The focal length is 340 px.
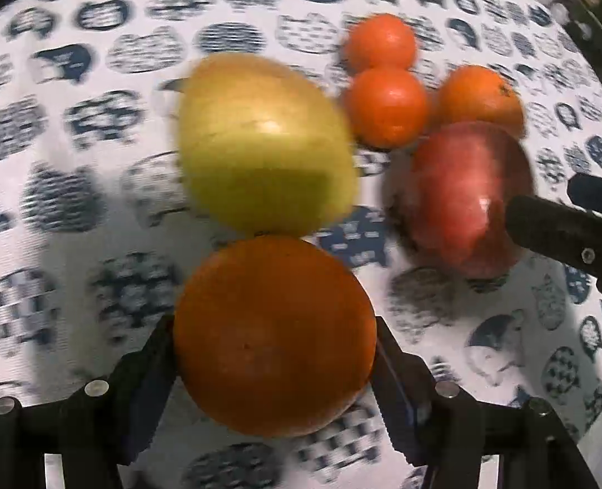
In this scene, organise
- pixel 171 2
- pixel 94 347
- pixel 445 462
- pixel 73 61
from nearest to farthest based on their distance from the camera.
pixel 445 462 < pixel 94 347 < pixel 73 61 < pixel 171 2

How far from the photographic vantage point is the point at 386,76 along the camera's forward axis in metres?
0.15

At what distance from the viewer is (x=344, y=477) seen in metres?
0.12

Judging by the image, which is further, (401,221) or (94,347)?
(401,221)

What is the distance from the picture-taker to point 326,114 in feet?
0.35

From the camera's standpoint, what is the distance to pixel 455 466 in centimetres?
5.2

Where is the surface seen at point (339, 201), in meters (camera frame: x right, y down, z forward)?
(0.014, -0.015, 0.121)

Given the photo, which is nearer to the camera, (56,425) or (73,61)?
(56,425)

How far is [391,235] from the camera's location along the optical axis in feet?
0.56

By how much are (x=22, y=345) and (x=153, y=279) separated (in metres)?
0.06

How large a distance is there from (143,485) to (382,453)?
0.10m

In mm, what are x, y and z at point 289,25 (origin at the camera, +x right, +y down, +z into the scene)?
(-4, -140, 187)

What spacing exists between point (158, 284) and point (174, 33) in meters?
0.14

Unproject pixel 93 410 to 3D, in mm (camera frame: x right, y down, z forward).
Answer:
(-46, 39, 61)

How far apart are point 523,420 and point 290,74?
0.13 metres

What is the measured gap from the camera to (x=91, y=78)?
0.14 metres

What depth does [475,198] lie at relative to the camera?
124 mm

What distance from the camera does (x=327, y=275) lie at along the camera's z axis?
97 millimetres

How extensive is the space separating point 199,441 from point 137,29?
0.22 m

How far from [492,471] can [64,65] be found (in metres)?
0.32

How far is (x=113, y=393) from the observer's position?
68mm

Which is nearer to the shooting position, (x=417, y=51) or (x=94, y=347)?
(x=94, y=347)

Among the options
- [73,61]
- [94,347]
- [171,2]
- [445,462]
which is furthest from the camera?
[171,2]
